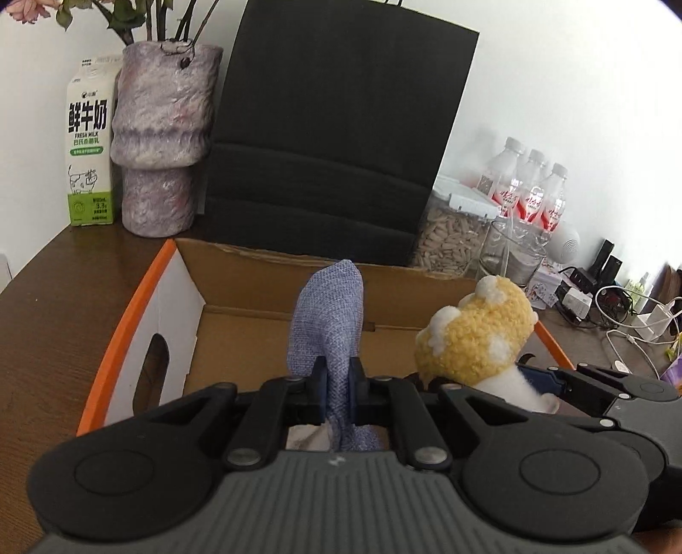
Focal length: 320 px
Input: Which is closer: the point at column 159, row 393, the point at column 419, row 216?
Output: the point at column 159, row 393
Input: Distance of the point at column 247, row 337 from the lens? Answer in centimeters.
Output: 26.1 cm
Input: between the point at column 210, row 165 and the point at column 500, row 267 which is further from camera
Output: the point at column 500, row 267
Input: Which is closer: the point at column 293, row 293, the point at column 405, row 157?
Output: the point at column 293, row 293
Input: The point at column 210, row 165 and the point at column 405, row 157: distance? Answer in centimeters.
Output: 21.8 cm
